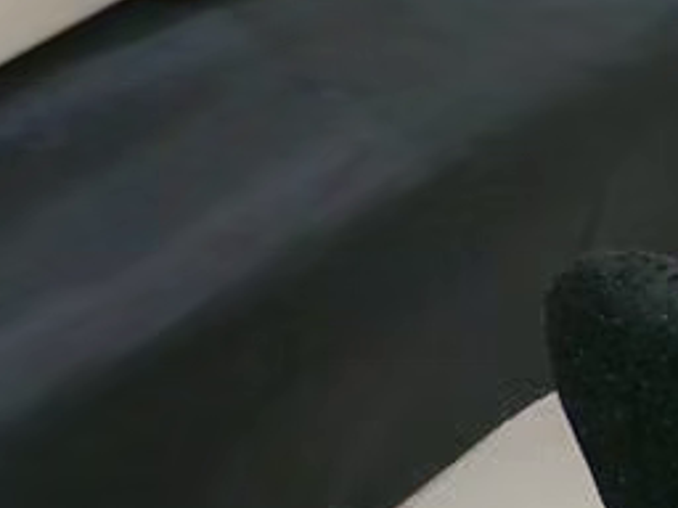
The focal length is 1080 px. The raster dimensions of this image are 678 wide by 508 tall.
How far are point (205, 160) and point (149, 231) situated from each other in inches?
1.03

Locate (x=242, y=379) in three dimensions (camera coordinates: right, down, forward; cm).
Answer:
(-1.9, 2.4, 20.8)

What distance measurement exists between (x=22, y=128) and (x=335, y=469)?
0.10m

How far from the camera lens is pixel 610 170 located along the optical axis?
30.6cm

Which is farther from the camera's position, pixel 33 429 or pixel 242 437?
pixel 242 437

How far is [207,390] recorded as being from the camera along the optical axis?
0.660 ft

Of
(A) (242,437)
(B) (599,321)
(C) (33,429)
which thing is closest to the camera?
(B) (599,321)

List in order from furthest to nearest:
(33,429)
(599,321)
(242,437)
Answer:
1. (242,437)
2. (33,429)
3. (599,321)

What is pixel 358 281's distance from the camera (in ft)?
0.75

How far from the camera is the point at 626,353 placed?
0.309ft

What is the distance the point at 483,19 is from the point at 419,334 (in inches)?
3.69

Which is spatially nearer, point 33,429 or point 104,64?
point 33,429

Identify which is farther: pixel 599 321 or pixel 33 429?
pixel 33 429

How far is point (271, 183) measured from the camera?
0.740 feet

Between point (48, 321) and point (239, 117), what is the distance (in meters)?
0.08

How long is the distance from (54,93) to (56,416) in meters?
0.09

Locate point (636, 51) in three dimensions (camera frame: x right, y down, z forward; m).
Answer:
(0.080, -0.056, 0.308)

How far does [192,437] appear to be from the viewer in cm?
20.1

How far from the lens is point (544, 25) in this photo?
0.30 metres

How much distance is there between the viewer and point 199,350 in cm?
19.7

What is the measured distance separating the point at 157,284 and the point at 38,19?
8.4cm

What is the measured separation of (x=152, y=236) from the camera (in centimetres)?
20.4

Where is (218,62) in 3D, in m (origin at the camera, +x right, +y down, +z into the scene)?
(-0.029, -0.046, 0.253)
